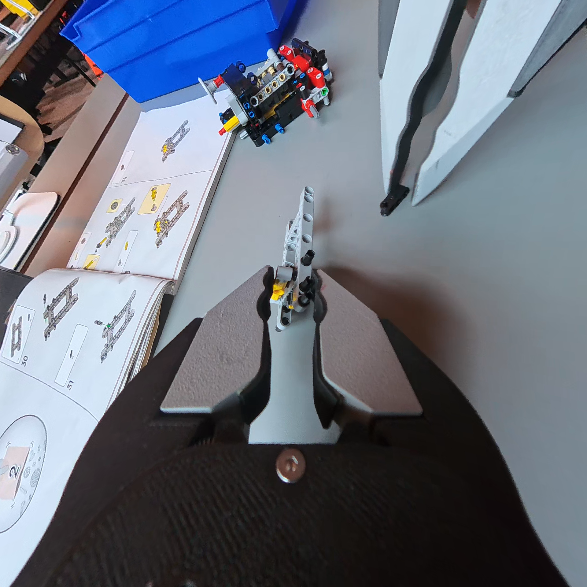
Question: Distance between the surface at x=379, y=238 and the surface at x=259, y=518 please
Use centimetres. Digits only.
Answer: 16.0

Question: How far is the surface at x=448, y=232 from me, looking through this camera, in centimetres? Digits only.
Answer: 15.2

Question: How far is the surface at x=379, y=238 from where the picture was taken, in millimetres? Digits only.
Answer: 167

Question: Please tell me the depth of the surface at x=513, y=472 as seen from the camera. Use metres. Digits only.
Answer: 0.106

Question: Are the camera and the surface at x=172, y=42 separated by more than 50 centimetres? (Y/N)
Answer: N.

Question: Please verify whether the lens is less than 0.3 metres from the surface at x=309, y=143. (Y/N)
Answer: Y.

